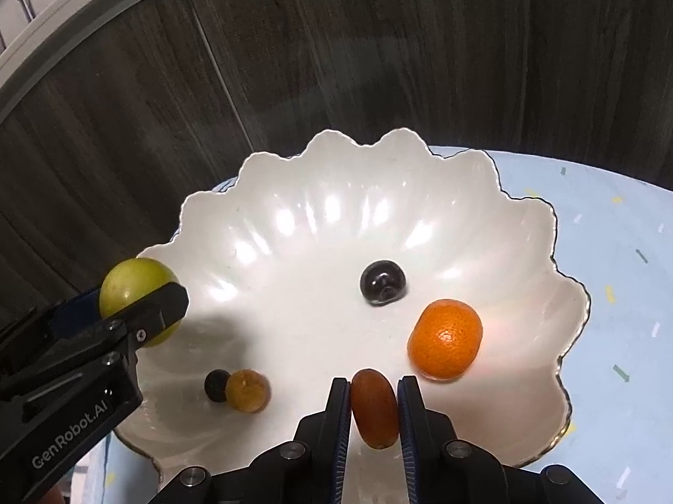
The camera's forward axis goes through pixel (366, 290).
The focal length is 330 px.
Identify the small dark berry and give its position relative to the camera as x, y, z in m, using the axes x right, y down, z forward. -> (-0.100, 0.055, 0.192)
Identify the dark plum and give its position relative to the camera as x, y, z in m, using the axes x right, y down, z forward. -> (0.006, -0.011, 0.207)
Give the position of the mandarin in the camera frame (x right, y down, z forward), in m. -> (0.037, 0.020, 0.163)
